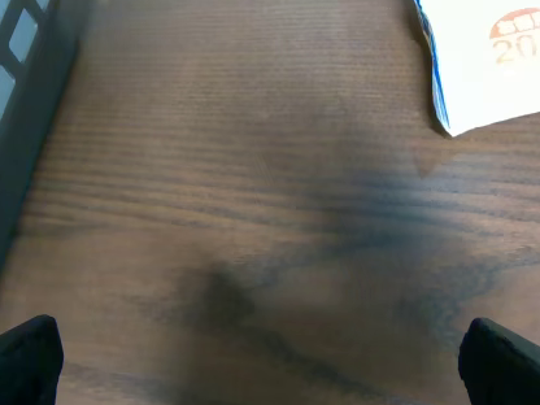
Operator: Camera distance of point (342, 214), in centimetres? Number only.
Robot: 19.6
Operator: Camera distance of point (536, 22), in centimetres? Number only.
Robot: 19.1
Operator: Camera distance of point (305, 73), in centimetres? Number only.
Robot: 23.2
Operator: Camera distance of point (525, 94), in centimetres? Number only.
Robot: 19.5
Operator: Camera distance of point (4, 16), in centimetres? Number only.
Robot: 18.0
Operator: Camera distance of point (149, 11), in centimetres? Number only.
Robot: 26.8
